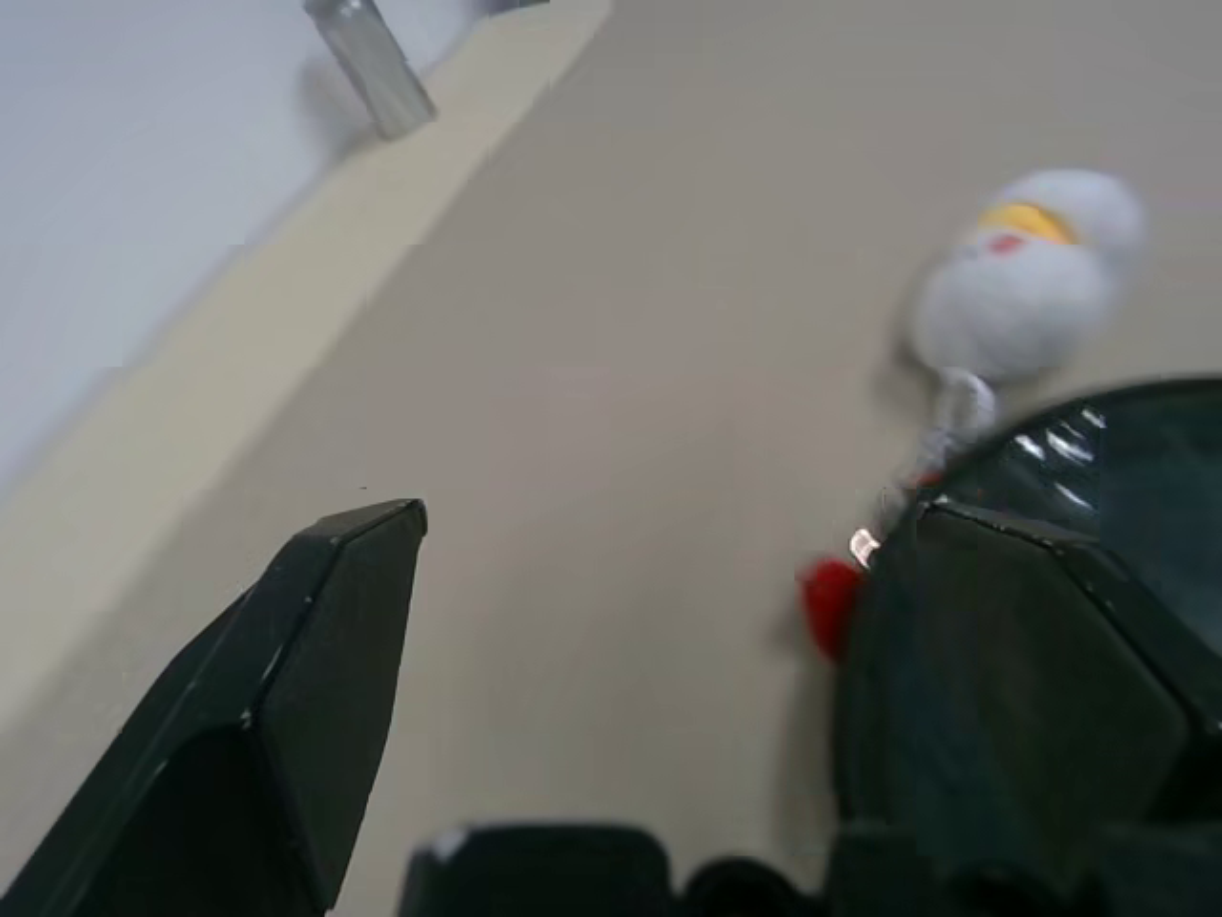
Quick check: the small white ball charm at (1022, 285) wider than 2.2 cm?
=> yes
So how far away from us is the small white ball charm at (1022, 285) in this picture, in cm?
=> ~22.4 cm
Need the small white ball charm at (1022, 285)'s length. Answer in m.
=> ~0.078 m
